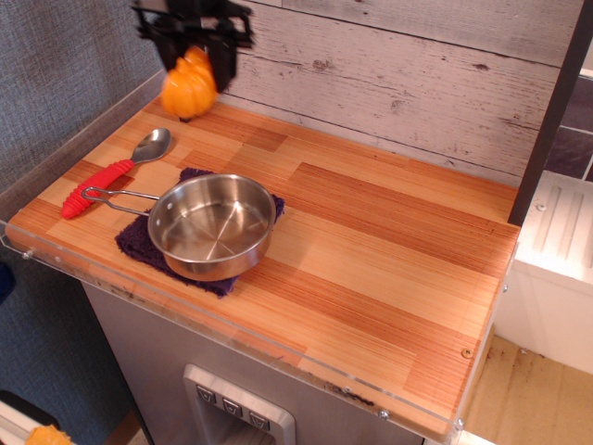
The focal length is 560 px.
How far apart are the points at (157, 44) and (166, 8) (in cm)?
3.0
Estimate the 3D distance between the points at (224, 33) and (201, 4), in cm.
2.7
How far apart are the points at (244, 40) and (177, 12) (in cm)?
5.4
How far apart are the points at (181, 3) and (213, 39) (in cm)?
3.5
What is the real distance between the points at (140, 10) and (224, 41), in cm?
7.6
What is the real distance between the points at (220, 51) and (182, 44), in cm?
5.3
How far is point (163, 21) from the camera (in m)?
0.45
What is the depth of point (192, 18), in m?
0.43
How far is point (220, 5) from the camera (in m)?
0.43
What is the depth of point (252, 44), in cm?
43.8
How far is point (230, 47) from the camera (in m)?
0.44
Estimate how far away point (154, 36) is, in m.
0.45
